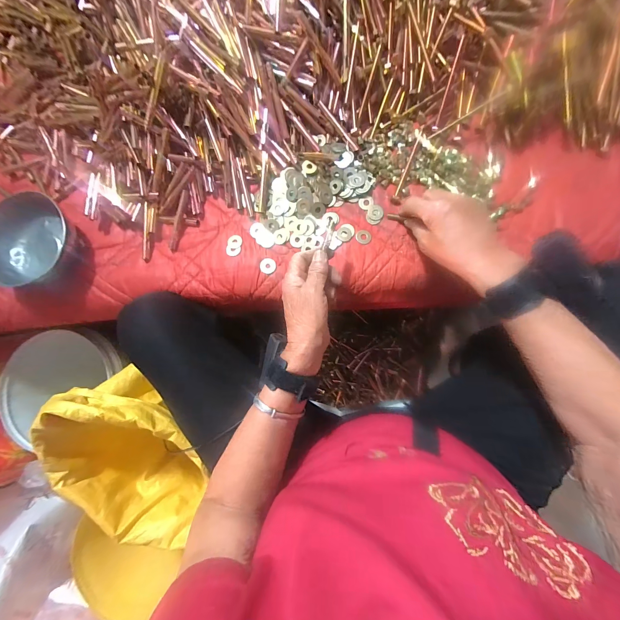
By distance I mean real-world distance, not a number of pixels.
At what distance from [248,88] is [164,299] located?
319 millimetres

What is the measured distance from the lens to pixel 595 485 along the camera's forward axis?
0.251 metres

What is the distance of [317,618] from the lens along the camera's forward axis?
175 millimetres

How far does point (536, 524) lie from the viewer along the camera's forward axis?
0.226 m

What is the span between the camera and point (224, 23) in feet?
1.284

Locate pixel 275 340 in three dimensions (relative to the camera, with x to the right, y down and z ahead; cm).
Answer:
(-4.4, 3.9, 36.2)

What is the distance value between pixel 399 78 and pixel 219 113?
0.259m

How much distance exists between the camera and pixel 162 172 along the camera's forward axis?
0.429 meters

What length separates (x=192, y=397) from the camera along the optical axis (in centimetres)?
42.0

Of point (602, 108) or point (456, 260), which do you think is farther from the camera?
point (602, 108)

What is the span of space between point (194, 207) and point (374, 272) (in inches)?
11.48

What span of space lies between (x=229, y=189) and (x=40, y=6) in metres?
0.493

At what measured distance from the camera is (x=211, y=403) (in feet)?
1.397

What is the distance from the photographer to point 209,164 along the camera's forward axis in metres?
0.416

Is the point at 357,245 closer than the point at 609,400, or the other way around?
the point at 609,400

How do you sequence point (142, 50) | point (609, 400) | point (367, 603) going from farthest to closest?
1. point (142, 50)
2. point (609, 400)
3. point (367, 603)

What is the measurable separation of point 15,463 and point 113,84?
0.814m

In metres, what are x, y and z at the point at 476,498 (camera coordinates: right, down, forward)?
(0.139, 0.158, 0.238)

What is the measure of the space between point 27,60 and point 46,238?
322 mm

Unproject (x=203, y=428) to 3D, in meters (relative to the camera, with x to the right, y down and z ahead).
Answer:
(-0.156, 0.172, 0.415)

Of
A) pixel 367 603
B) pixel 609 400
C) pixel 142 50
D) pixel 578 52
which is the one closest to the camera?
pixel 367 603

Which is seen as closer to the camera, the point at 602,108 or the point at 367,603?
the point at 367,603

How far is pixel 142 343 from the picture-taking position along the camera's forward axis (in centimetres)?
38.8
